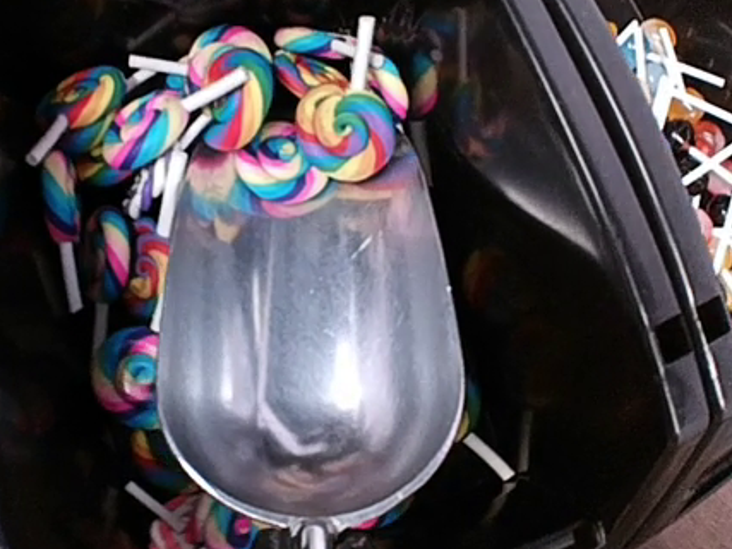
Query: In this image, is the metal scoop near (306,331) over 0.29m away from the camera? True or false?
Result: false
Query: Estimate how far from the lens the spot at pixel (47,4) is. Answer in metres. Just the number.
Result: 0.109
Query: I want to know how far the spot at pixel (494,326) is from the camera. Answer in metres. Just the number.
Result: 0.140
Query: What distance is there between the metal scoop near (306,331) and the spot at pixel (47,4)? Answer in metres. Just the number.
Result: 0.095
Query: From this vantage point, how far off is the spot at pixel (117,132)? Answer in metres. Just the number.
Result: 0.131
Query: whats closer to the camera the spot at pixel (388,388) or the spot at pixel (234,105)
Result: spot at pixel (388,388)
Query: Give me the range from the camera to the spot at pixel (588,163). Answer in metres. Just the number.
Result: 0.092
